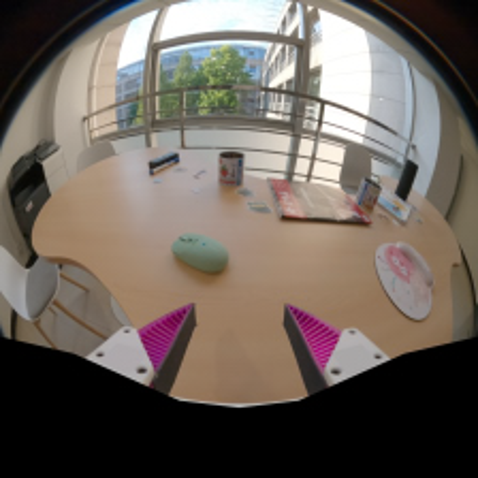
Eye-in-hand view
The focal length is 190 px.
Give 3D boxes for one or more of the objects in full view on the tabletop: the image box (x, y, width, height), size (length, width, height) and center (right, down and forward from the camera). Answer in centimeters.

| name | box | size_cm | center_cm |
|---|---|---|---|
| green computer mouse | [171, 233, 57, 40] | [9.4, 4.5, 3.4] | [-6.4, 2.5, 29.6] |

